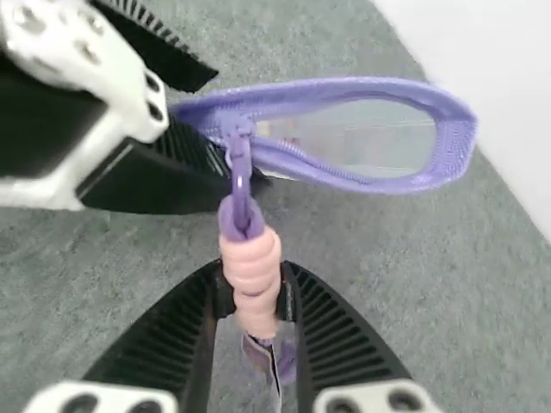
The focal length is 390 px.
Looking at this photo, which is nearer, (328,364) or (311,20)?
(328,364)

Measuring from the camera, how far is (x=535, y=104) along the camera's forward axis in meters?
0.416

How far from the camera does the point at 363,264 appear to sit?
1.263 ft

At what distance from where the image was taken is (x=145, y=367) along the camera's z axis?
82 millimetres

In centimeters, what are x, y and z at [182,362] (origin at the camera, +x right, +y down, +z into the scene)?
(-2.2, 3.4, 8.6)

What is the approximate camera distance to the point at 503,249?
0.486 m

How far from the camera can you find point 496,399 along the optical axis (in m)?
0.429

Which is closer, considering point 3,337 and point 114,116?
point 114,116

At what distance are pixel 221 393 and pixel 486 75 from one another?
415 millimetres

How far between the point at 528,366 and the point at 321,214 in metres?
0.327

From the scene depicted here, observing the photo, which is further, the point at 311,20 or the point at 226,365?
the point at 311,20

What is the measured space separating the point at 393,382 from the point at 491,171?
0.501 m

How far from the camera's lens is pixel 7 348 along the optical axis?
0.810 ft

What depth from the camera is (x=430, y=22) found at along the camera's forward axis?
426 millimetres

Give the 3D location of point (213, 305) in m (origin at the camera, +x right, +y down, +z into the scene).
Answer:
(-0.020, 0.028, 0.112)

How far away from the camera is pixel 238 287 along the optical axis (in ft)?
0.381

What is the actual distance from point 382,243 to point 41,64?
364mm

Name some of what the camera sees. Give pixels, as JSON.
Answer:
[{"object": "slider", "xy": [237, 138]}]
